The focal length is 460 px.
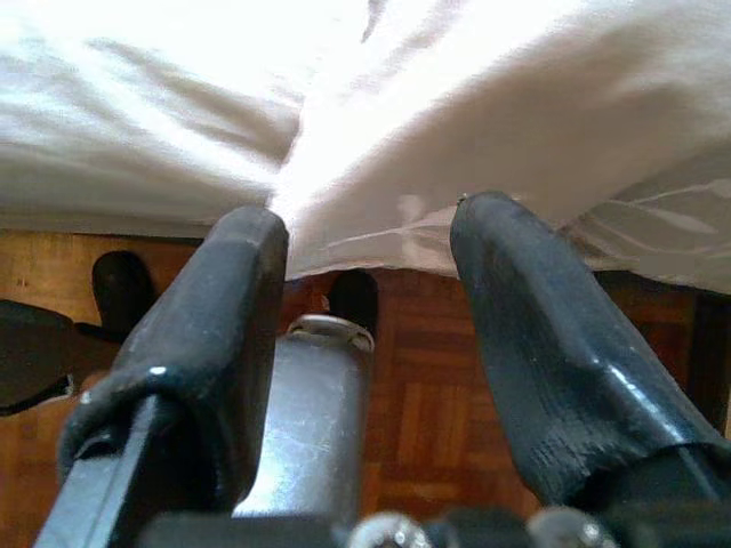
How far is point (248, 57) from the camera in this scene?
205 millimetres

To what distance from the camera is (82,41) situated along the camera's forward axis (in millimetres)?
205

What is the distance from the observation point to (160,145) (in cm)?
21.9

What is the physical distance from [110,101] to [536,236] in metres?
0.215

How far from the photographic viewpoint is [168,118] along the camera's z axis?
0.704 feet

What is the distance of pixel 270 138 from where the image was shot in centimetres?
21.3

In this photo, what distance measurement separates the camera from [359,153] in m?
0.159

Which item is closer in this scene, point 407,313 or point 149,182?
point 149,182

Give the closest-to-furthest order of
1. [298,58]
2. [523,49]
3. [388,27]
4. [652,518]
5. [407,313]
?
[652,518] < [523,49] < [388,27] < [298,58] < [407,313]

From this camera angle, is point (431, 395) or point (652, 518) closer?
point (652, 518)

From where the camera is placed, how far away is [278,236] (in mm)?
86

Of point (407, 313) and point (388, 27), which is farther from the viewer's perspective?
point (407, 313)

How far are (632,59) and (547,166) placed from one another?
0.045m

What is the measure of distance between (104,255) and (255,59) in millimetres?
611

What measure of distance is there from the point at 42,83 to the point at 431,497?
808 mm

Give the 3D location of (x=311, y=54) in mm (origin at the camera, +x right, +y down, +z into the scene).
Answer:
(-22, -93, 195)

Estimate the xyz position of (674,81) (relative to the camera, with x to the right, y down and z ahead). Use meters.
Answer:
(0.084, -0.050, 0.120)

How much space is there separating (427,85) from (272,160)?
9.8 centimetres

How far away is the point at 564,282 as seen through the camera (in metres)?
0.064

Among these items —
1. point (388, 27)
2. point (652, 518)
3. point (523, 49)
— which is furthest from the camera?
point (388, 27)

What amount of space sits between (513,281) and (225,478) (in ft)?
0.168

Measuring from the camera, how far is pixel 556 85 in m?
0.126

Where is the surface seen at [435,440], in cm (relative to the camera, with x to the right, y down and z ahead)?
(12.6, 29.7, 78.6)
